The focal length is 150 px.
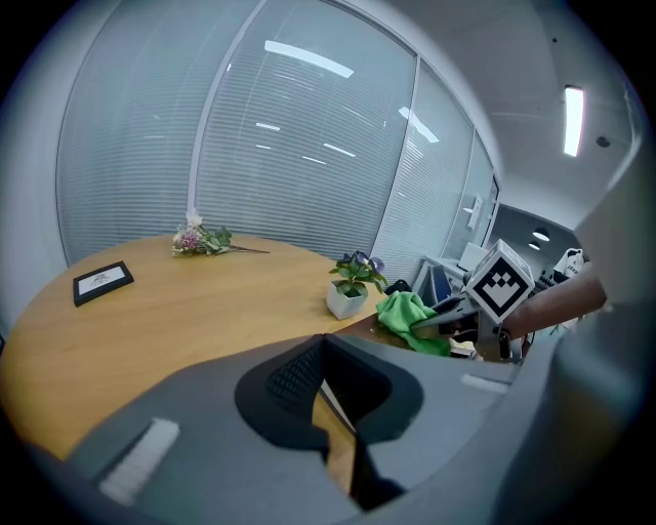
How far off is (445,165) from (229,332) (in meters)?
1.786

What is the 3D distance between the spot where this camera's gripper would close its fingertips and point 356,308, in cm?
22.0

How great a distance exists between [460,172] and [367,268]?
1872mm

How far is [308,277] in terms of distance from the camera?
1.526 ft

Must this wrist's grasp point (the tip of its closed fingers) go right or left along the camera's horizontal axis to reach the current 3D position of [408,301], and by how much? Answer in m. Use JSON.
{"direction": "right", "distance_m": 0.132}

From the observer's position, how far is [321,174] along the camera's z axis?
0.739m

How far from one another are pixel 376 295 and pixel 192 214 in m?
0.636

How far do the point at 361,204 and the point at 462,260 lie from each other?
130.3 cm

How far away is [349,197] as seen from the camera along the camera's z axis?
2.788ft

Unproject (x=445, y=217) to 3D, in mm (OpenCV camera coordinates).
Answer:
(1230, -445, 1342)

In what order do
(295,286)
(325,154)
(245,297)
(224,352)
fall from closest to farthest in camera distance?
(224,352) < (245,297) < (295,286) < (325,154)

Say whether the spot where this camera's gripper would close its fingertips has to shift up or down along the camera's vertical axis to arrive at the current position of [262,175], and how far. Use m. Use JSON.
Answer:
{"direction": "up", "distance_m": 0.447}

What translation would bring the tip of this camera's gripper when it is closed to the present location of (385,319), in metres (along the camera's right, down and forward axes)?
(0.097, 0.050, 0.143)

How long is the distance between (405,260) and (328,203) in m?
0.917

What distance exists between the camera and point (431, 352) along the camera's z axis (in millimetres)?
217

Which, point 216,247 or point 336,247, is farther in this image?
point 336,247

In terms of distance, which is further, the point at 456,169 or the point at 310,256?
the point at 456,169

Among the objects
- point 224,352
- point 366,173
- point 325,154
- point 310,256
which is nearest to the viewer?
point 224,352

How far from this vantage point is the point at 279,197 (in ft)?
2.310

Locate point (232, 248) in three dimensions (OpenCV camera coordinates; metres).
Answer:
(-0.333, -0.043, 0.497)

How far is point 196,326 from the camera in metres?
0.199

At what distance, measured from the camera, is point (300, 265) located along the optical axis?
53.5 centimetres

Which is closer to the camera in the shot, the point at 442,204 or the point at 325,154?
the point at 325,154

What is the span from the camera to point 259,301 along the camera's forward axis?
30.8cm

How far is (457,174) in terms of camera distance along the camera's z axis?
3.885 ft

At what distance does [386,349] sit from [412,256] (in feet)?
4.856

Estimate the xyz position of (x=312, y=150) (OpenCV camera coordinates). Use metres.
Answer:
(-0.071, -0.548, 0.669)
